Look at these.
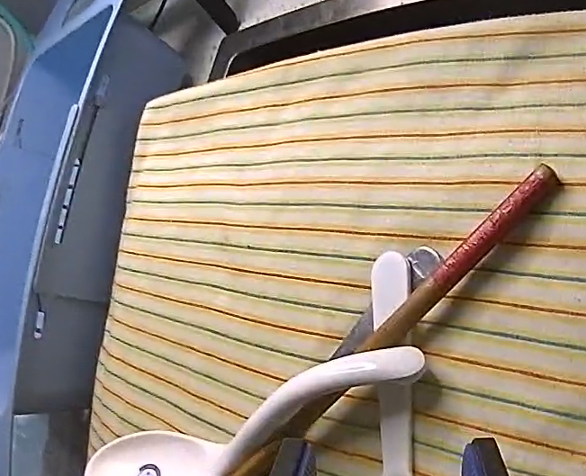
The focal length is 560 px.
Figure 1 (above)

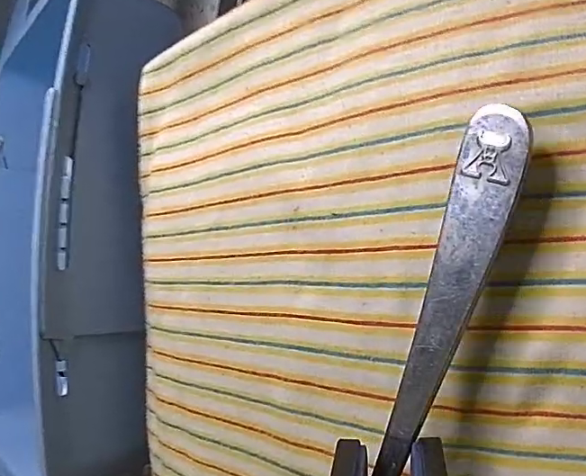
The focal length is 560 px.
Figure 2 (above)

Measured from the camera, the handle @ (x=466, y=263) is 0.106 metres away.
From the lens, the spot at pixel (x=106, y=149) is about 0.243 metres away.
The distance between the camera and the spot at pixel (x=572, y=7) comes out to 0.106 metres.
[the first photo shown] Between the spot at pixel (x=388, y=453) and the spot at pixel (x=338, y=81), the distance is 0.144 metres.
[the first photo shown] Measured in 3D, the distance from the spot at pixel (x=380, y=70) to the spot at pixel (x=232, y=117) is 0.086 metres.
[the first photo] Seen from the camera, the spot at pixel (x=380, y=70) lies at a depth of 0.205 metres.
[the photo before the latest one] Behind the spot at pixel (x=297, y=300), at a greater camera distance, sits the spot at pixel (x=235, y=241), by 0.034 metres.
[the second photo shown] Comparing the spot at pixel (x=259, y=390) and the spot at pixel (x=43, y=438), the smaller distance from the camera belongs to the spot at pixel (x=259, y=390).
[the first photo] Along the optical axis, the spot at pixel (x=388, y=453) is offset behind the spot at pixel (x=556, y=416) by 0.031 metres.
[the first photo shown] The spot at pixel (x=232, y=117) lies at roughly 0.265 metres from the camera.
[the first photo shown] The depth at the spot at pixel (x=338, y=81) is 0.221 metres.
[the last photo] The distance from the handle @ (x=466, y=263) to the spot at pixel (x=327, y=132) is 0.068 metres.
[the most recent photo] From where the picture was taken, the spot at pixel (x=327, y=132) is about 0.159 metres away.
